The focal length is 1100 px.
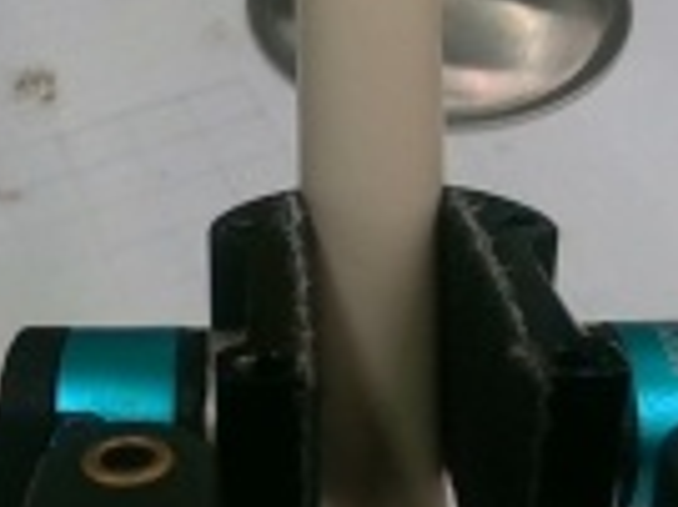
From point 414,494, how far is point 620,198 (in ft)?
0.900

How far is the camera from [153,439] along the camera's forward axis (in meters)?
0.070

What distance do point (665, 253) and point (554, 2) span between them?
120 millimetres

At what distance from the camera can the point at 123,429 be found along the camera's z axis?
71mm

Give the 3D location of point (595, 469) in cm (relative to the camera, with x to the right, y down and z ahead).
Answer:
(1.8, 1.5, 7.7)

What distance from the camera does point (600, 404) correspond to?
0.076 meters

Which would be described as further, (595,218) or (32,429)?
(595,218)

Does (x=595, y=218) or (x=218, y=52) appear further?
(x=218, y=52)

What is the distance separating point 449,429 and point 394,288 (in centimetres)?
1.4

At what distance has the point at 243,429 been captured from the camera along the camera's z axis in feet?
0.248

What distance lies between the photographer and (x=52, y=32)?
1.385 feet

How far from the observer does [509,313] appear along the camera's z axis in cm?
8.3

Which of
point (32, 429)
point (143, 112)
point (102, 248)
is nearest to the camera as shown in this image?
point (32, 429)

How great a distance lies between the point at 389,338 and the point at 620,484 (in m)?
0.031

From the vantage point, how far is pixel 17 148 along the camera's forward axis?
0.382 meters

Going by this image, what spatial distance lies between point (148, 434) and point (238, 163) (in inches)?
12.25

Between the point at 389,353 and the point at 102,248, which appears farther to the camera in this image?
the point at 102,248

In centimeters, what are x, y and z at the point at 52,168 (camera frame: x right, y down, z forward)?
(-10.0, -3.0, 37.5)

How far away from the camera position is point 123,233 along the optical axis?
1.170 ft

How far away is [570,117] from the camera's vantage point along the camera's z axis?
1.283 ft

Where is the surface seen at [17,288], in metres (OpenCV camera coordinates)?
(-0.103, 0.011, 0.342)

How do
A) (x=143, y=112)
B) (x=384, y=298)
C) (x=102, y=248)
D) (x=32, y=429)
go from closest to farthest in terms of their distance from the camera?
(x=32, y=429) < (x=384, y=298) < (x=102, y=248) < (x=143, y=112)
